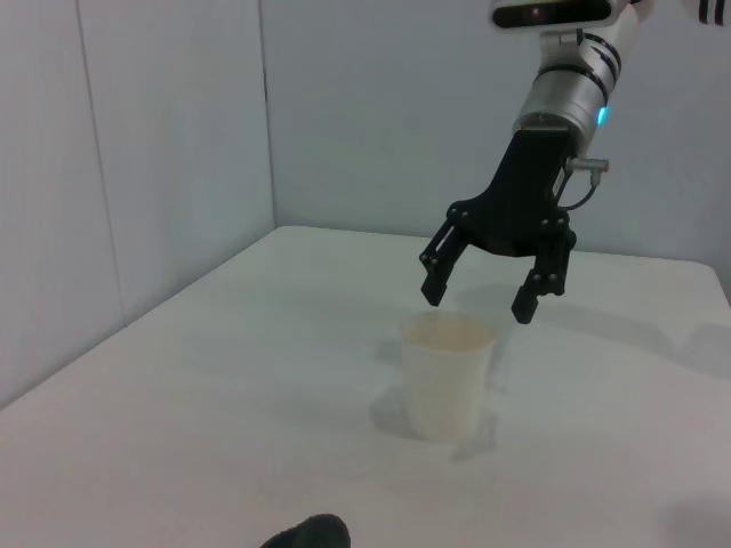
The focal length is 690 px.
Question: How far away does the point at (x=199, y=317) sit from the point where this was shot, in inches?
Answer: 28.9 in

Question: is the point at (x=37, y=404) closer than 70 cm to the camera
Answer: yes

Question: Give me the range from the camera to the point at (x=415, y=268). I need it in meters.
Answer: 0.883 m

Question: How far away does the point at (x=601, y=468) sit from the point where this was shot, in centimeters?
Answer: 50.2 cm

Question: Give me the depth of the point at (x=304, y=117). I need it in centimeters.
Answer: 98.5 cm

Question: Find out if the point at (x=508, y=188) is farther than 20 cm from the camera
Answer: yes

